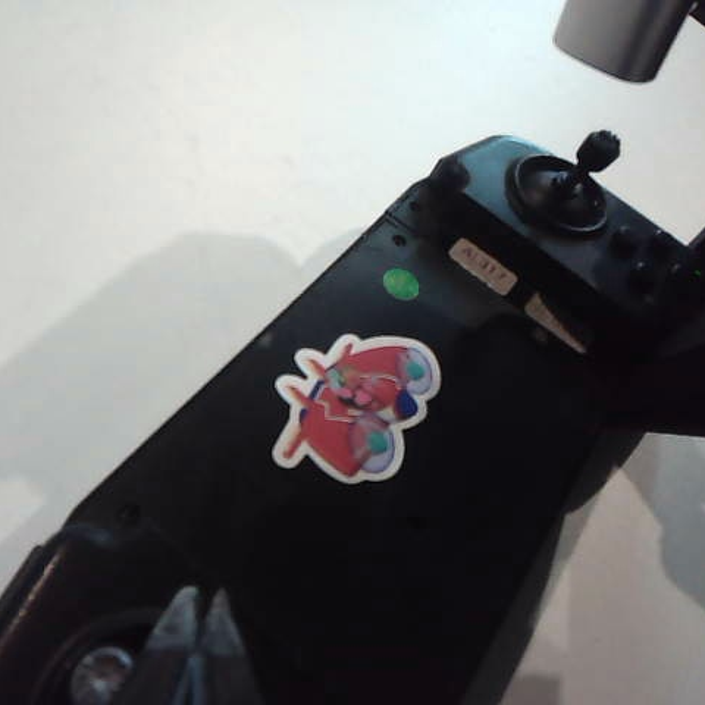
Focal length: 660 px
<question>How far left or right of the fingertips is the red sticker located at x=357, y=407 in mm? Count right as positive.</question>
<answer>30</answer>
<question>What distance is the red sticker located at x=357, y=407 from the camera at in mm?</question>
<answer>155</answer>
